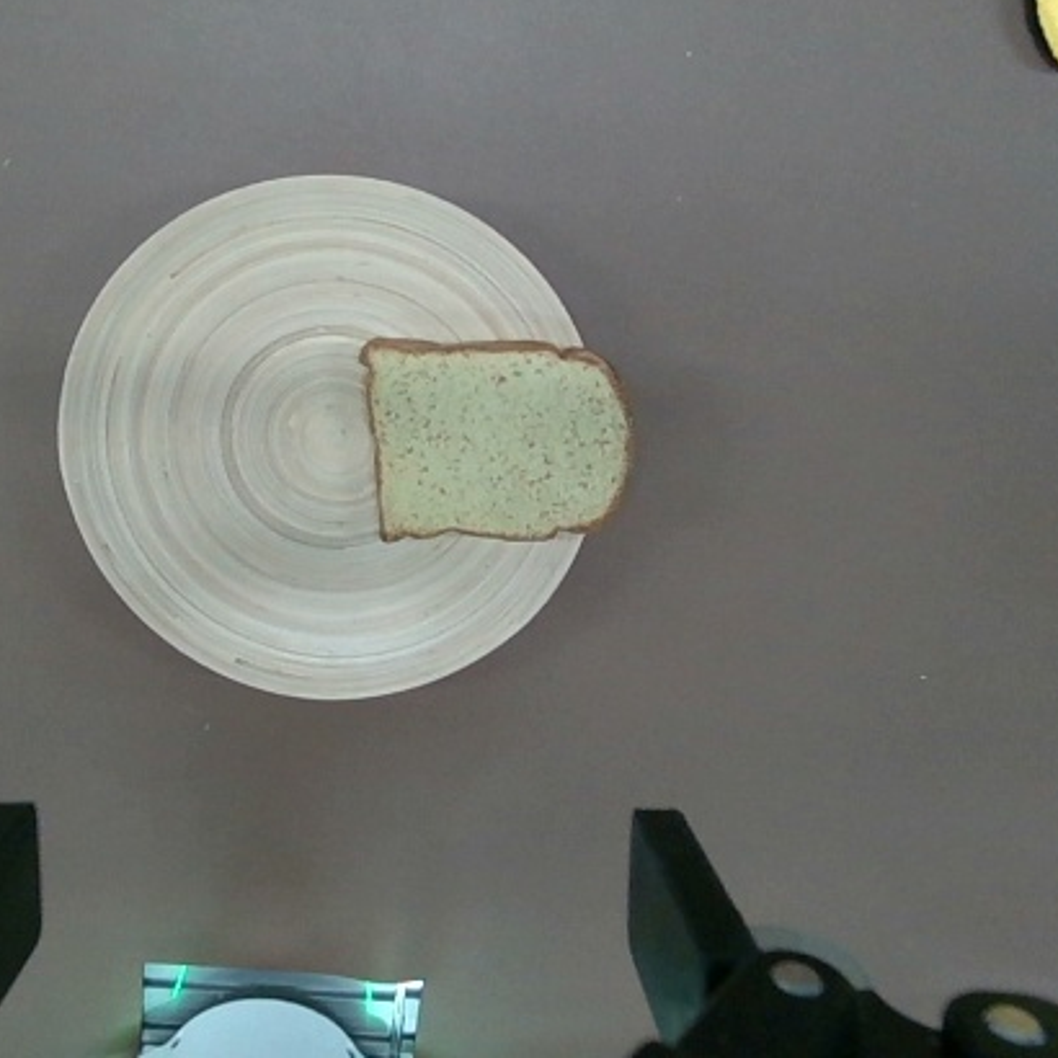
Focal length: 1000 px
width (the bread at (501, 439)): 14 centimetres
lens-to-plate at (215, 432) distance: 57 centimetres
